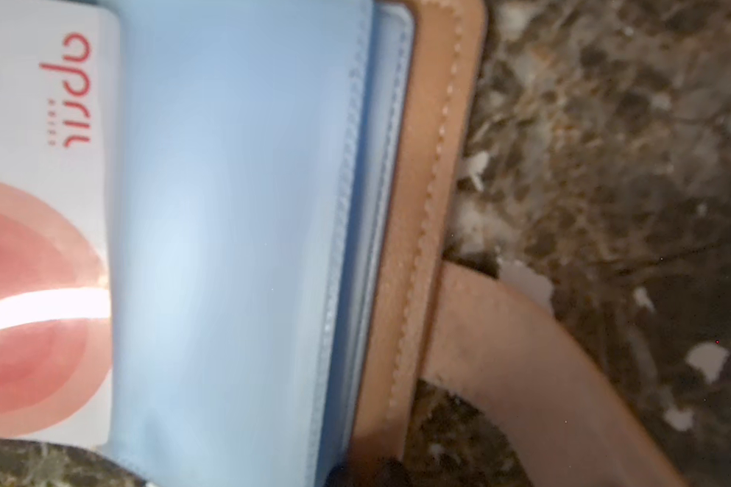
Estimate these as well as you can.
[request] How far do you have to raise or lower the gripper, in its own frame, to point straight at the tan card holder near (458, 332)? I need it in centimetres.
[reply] up by 3.1 centimetres
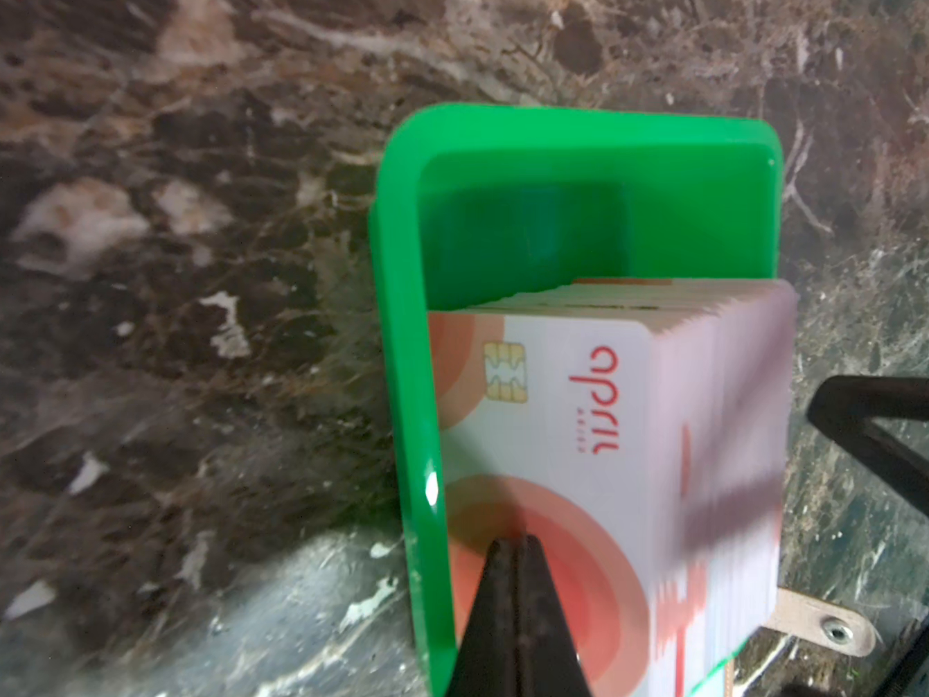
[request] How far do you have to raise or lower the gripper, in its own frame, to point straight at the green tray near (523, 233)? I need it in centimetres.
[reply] up by 4.8 centimetres
